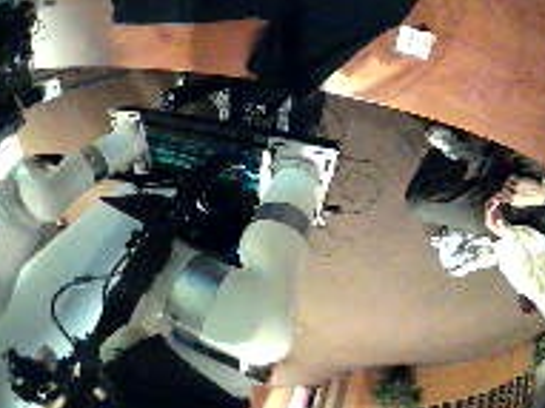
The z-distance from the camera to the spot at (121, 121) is 0.464 metres.
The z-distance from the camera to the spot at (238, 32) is 0.241 metres.
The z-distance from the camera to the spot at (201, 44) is 0.263 metres.
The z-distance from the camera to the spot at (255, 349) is 0.192 metres.
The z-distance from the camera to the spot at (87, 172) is 0.365 metres.
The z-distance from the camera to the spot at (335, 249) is 1.578 metres.
